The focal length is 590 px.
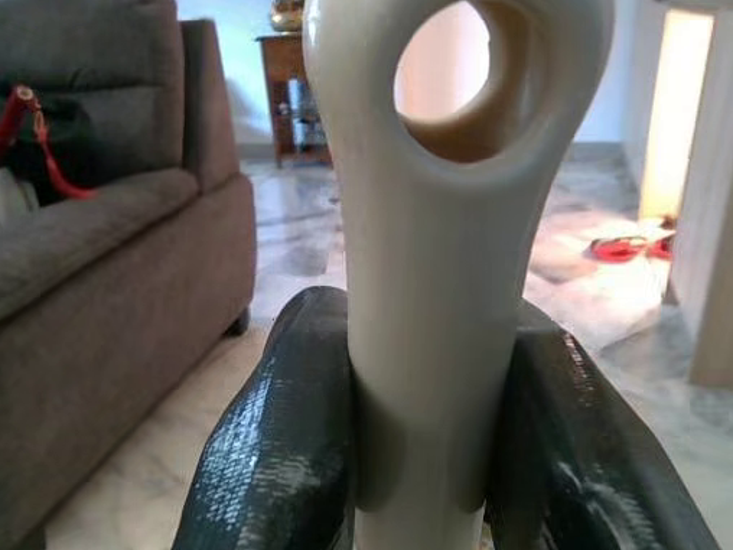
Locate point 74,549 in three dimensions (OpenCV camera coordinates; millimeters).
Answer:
(-502, 471, 1014)

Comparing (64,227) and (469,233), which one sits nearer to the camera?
(469,233)

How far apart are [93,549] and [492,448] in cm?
114.3

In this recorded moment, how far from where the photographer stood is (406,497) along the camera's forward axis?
7.8 cm

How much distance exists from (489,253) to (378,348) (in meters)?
0.017

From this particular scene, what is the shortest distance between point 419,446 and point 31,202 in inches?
50.21

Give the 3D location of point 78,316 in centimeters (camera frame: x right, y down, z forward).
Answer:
(-46.9, 6.8, 96.0)

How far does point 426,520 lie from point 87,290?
3.303 ft

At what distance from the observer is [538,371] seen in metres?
0.071

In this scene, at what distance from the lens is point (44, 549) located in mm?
1001

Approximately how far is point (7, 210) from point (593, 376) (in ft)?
4.140

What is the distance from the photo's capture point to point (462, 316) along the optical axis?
0.064 metres

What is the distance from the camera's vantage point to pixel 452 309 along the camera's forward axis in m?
0.063

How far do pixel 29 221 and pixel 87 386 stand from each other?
289 mm

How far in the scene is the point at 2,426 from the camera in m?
0.871

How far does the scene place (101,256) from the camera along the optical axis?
1006 mm

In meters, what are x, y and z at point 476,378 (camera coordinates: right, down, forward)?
(0.013, 0.012, 0.069)

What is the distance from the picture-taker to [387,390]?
2.71 inches

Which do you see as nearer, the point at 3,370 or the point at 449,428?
the point at 449,428

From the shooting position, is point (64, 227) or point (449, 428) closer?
point (449, 428)

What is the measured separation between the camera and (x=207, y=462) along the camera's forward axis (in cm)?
6.1
